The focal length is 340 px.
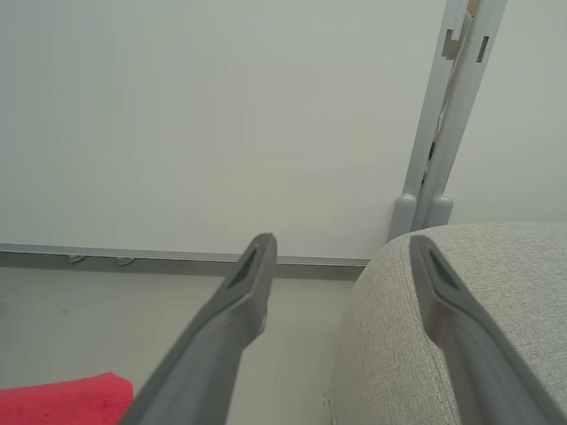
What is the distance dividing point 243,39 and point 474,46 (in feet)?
1.104

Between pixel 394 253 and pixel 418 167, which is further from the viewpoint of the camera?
pixel 418 167

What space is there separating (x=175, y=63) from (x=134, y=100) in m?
0.089

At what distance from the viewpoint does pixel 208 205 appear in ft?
2.104

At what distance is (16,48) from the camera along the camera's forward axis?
538 mm

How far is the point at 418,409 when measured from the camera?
0.193 metres

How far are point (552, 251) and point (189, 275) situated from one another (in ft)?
2.238

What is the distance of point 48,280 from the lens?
0.756 m

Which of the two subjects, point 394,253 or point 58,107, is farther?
point 58,107

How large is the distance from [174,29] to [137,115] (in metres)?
0.143

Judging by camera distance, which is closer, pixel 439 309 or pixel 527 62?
pixel 439 309

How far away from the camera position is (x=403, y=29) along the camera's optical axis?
477 millimetres

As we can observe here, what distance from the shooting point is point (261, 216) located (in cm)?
64.6

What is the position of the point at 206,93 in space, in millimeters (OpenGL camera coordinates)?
(-114, 180, -546)

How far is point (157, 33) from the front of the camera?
20.19 inches

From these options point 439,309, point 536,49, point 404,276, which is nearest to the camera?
point 439,309

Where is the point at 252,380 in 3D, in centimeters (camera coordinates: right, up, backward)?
(-5.4, -28.1, -54.5)

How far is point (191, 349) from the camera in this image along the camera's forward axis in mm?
70

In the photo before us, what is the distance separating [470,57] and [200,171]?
0.470 metres

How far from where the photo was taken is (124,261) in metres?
0.806

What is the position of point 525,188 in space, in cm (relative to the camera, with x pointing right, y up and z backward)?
(45.2, 4.9, -57.2)

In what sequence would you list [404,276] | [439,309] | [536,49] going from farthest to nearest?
1. [536,49]
2. [404,276]
3. [439,309]

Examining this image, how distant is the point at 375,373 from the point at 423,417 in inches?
2.42
